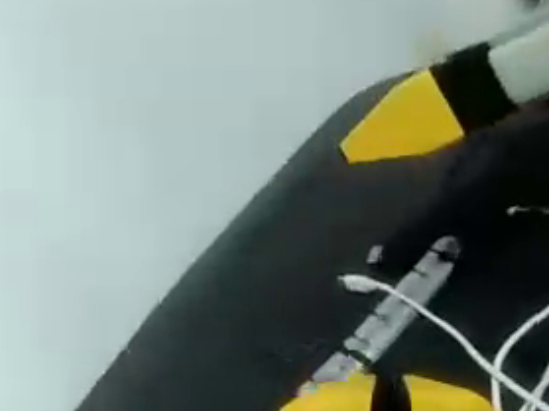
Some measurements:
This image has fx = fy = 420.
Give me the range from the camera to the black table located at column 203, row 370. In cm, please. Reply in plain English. About 29.3 centimeters.
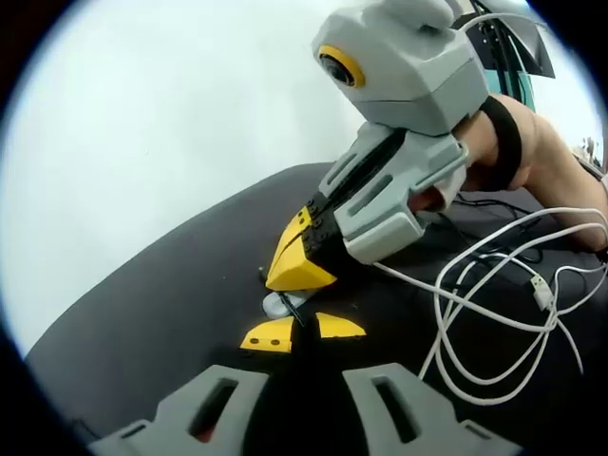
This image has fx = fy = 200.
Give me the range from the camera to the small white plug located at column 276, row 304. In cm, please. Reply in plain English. About 12.6 centimeters.
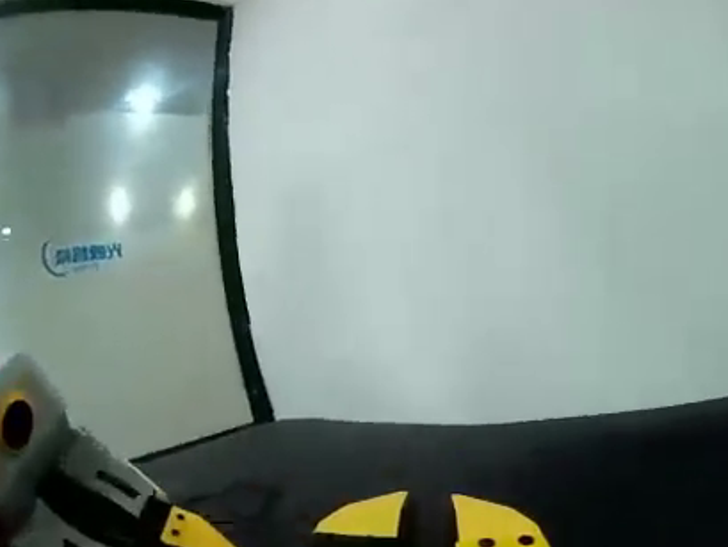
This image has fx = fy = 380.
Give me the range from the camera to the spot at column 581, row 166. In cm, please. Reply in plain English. About 36.1 centimeters.
